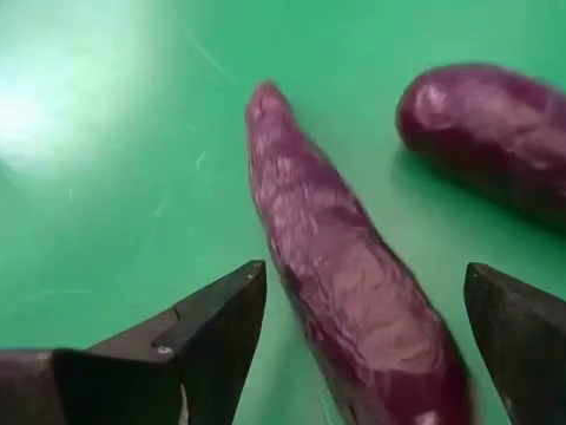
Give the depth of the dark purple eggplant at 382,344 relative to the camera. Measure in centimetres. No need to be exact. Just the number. 9
